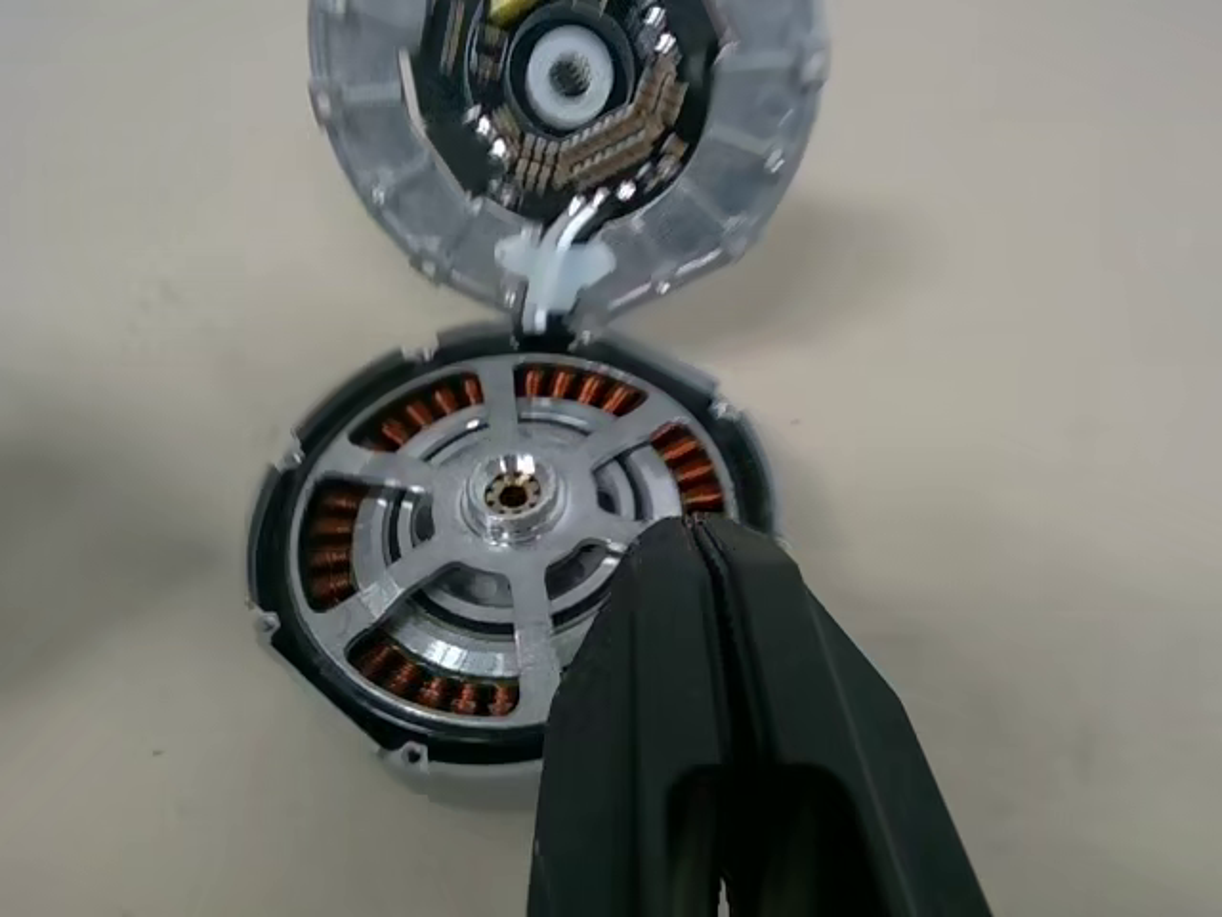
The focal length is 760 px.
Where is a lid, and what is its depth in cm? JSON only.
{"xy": [566, 157], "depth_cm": 15.0}
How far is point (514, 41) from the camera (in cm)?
14.1
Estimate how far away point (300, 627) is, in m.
0.128
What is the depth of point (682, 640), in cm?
6.9
